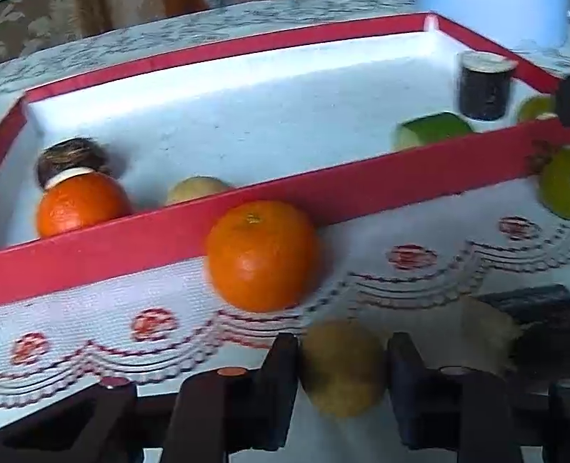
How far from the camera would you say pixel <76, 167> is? 262 mm.
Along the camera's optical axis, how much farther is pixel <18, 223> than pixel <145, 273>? 42 mm.
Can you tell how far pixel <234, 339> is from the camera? 189 mm.
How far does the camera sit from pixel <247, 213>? 192 mm.
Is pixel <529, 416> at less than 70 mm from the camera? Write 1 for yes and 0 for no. 0
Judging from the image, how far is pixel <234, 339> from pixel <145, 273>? 56 mm.
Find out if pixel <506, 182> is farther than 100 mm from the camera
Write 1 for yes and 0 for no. 1
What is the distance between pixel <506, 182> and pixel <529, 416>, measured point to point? 179 mm.
